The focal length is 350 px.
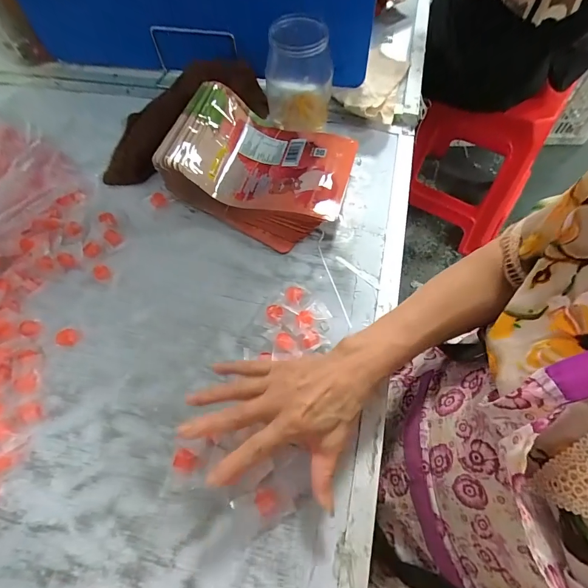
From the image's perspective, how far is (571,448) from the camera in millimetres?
217

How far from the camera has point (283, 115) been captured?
576 mm

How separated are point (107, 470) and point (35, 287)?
256mm

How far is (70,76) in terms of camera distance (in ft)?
2.19

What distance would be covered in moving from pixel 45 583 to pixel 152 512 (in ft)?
0.34

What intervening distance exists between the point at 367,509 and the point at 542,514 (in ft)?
0.50

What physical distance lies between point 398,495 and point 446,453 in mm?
80

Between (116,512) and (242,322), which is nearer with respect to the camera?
(116,512)

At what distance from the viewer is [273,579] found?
12.43 inches

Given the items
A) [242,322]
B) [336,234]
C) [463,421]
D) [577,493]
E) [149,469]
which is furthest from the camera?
[336,234]

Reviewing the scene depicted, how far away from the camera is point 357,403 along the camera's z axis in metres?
0.32

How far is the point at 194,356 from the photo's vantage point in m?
0.42

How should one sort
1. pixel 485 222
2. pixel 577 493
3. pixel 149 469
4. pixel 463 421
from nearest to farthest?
pixel 577 493 → pixel 463 421 → pixel 149 469 → pixel 485 222

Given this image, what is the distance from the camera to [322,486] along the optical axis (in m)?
0.31

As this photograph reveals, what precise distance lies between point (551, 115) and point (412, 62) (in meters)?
0.45

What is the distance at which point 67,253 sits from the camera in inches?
18.97

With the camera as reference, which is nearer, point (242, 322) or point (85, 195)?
point (242, 322)

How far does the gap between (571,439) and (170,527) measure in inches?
13.40

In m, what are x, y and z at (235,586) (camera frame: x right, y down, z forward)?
(-0.052, 0.261, 0.315)

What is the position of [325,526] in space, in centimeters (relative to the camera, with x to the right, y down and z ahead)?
(3.0, 21.9, 33.2)

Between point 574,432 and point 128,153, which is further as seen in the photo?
point 128,153

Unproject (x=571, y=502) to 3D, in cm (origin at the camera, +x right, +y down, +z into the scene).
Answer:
(16.4, 12.4, 21.0)

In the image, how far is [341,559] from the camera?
319 mm
